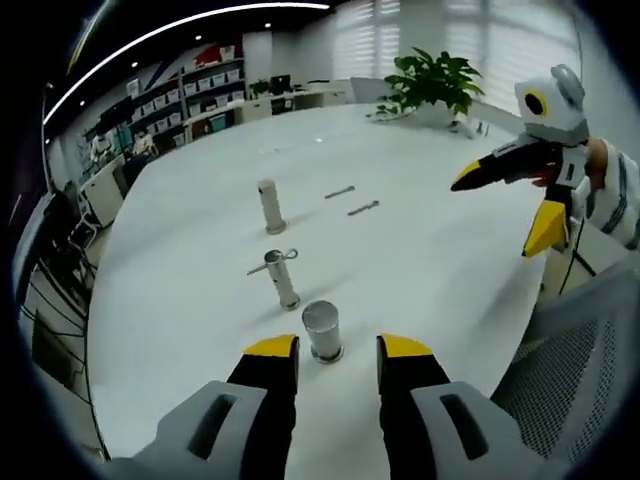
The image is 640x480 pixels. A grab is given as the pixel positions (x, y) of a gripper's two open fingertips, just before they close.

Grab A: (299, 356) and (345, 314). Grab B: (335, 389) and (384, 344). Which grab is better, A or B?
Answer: A

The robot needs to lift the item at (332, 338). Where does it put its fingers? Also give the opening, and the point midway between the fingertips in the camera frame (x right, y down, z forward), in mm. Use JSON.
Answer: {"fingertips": [[292, 341], [354, 331]], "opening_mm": 41, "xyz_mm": [-7, 60, 129]}

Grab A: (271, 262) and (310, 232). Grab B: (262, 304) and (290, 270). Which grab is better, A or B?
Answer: B

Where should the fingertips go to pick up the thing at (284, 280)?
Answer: [[254, 319], [299, 259]]

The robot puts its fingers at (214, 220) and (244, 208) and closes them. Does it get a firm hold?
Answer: No

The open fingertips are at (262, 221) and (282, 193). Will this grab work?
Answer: Yes

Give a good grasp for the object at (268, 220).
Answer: [[254, 210], [288, 201]]

